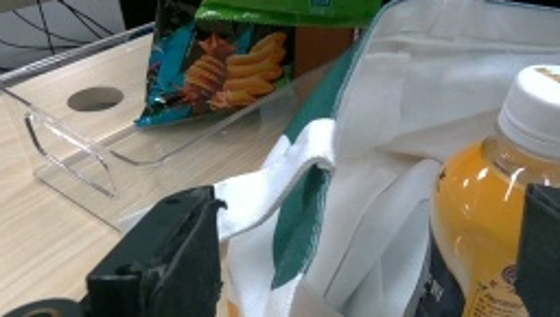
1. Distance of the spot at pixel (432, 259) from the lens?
18 centimeters.
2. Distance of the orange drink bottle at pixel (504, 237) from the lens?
14 centimeters.
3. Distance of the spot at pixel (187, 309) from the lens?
8 centimeters.
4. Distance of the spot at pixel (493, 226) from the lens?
14 centimeters.
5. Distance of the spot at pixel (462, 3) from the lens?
28 centimeters.
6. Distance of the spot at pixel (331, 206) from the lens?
31 centimeters.
